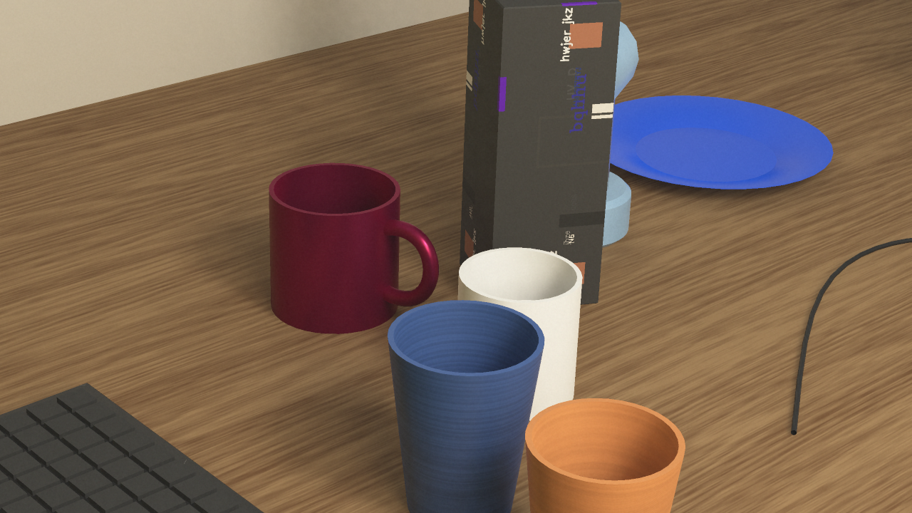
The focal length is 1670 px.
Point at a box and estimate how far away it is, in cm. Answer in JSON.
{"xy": [539, 129], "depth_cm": 102.3}
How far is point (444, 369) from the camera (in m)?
0.879
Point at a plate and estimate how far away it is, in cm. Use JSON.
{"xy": [715, 142], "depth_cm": 133.8}
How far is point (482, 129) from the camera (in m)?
1.049
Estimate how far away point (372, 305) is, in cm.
104.3
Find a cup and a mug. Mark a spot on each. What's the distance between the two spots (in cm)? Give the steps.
Cup: pixel (463, 410), depth ≈ 81.2 cm
Mug: pixel (340, 250), depth ≈ 101.7 cm
Gap in the image plane ≈ 10.8 cm
Depth gap = 101.7 - 81.2 = 20.5 cm
Distance = √(gap in the image plane² + depth gap²) = √(10.8² + 20.5²) = 23.2 cm
